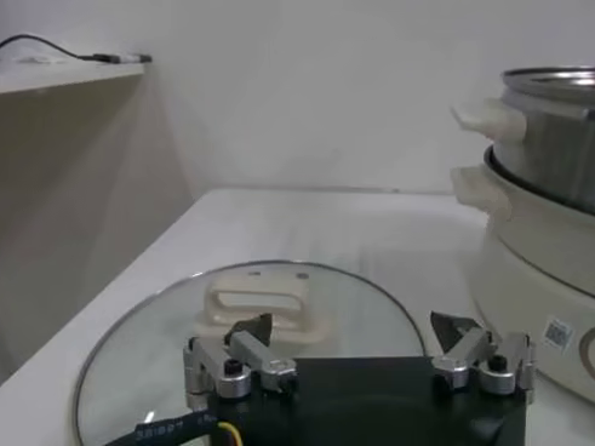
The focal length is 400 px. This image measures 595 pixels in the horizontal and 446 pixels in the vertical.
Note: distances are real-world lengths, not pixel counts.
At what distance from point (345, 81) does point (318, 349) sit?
17.36 inches

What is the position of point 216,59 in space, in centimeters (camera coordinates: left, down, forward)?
(12.8, -26.0, 64.9)

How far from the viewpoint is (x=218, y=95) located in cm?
67.2

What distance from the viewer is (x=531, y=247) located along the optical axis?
27.9 centimetres

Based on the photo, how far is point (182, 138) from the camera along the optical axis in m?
0.715

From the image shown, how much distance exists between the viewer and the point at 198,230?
578mm

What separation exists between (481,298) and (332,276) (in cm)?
15.6

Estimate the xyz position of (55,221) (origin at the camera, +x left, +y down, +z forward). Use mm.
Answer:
(478, -3, 829)

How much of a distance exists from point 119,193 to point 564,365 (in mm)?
751

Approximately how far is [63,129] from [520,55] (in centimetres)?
77.0

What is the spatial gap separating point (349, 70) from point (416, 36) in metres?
0.110

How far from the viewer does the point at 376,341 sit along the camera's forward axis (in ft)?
1.137

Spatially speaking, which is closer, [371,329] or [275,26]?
[371,329]

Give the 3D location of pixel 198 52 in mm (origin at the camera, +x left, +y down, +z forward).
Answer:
(156, -270, 649)

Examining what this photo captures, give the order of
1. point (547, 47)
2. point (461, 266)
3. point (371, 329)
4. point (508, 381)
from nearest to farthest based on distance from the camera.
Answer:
point (508, 381) < point (371, 329) < point (461, 266) < point (547, 47)

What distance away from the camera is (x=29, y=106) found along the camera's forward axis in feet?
2.398

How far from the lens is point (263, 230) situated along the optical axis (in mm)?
569

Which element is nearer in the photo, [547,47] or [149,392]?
[149,392]

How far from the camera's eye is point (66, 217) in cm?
82.2

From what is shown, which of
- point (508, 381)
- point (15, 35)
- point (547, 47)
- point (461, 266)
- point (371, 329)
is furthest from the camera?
point (15, 35)

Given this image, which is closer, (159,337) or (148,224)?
(159,337)

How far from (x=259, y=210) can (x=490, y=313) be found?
38.6 centimetres

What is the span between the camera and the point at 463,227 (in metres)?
0.552
